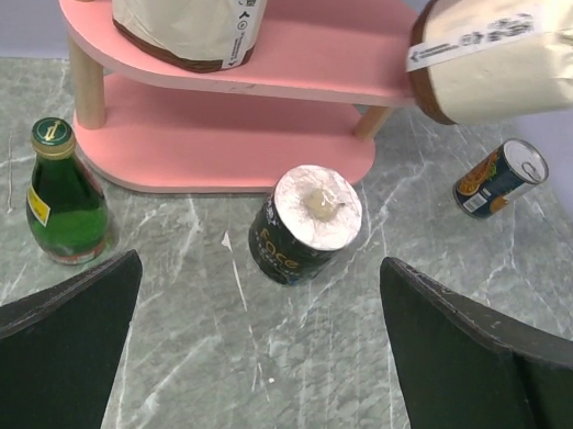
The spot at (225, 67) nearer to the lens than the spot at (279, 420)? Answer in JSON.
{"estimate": true}
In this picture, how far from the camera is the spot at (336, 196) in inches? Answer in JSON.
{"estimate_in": 17.9}
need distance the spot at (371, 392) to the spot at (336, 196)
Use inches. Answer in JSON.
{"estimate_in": 8.7}
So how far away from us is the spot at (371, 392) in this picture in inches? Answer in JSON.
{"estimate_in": 18.7}
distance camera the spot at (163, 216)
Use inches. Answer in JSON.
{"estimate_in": 19.4}
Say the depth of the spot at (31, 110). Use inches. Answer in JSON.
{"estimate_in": 19.8}
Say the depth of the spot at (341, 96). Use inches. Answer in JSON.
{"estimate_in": 16.1}
